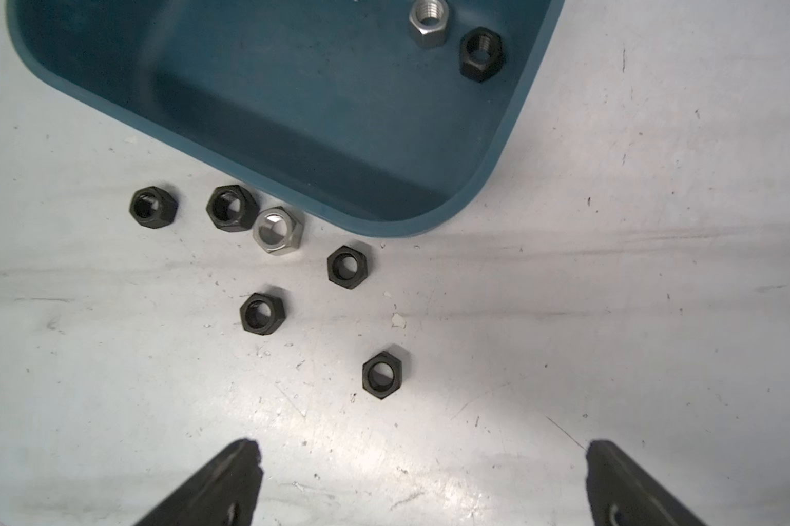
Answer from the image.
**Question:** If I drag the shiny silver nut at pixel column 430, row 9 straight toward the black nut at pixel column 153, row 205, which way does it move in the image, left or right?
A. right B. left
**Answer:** B

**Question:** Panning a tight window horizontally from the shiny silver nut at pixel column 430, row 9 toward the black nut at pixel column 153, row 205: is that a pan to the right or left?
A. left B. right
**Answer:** A

